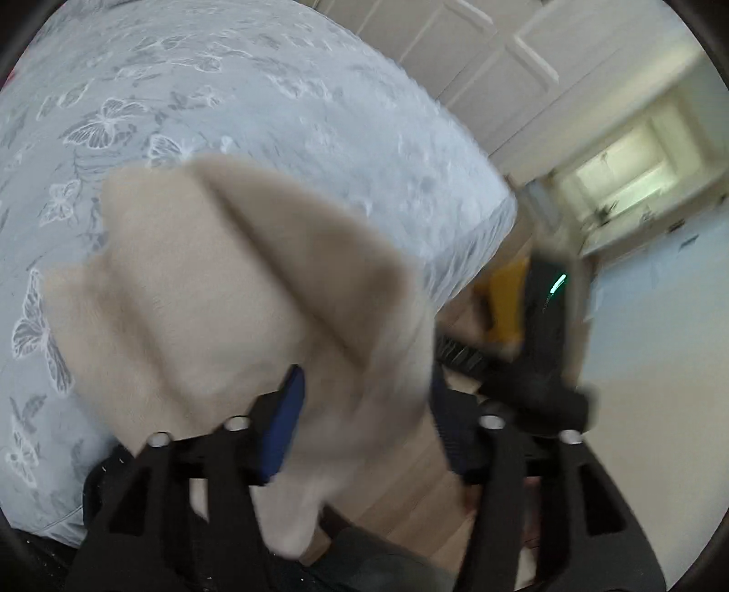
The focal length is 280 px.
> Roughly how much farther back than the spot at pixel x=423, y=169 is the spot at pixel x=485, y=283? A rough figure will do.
The range offset of the spot at pixel x=485, y=283 beyond the spot at pixel x=423, y=169 is 0.85 metres.
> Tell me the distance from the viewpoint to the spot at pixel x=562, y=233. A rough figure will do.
From where the picture was taken, the spot at pixel x=562, y=233 is about 2.02 metres away.
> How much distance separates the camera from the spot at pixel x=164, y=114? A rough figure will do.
Along the camera's viewing axis, the spot at pixel x=164, y=114 is 0.25 metres out.
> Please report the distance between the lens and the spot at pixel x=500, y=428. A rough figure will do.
The z-distance from the camera to the spot at pixel x=500, y=428 is 0.07 metres.
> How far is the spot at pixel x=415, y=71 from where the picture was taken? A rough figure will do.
The range from the camera to the spot at pixel x=415, y=71 is 1.11 metres.
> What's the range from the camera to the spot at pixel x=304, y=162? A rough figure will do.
The z-distance from the camera to the spot at pixel x=304, y=162 is 0.32 metres.
